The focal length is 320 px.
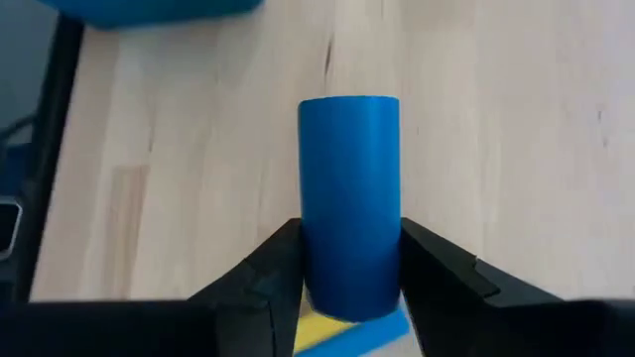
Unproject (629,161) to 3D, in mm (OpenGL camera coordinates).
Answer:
(174, 10, -176)

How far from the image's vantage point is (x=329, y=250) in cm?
8.4

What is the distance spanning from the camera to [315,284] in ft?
0.29

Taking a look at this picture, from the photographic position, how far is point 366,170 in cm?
8.1

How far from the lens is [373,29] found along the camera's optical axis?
0.737 feet

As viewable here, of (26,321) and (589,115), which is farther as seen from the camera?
(589,115)

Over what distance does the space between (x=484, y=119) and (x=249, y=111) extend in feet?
0.52

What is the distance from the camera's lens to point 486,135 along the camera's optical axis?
19.5cm

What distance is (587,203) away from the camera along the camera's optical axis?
0.18 m

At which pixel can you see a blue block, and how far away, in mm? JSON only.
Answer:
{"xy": [349, 198], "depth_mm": 81}

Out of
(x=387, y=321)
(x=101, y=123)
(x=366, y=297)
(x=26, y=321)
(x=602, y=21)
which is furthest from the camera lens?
(x=101, y=123)

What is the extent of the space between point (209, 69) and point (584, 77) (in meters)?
0.25

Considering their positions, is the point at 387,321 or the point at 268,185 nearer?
the point at 387,321

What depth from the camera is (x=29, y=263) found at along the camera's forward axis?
255 mm

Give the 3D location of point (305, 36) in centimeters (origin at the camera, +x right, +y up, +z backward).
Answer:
(-0.7, 10.6, -23.6)

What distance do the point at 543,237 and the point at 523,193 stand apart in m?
0.03

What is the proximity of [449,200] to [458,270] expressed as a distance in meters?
0.14

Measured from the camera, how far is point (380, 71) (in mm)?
218
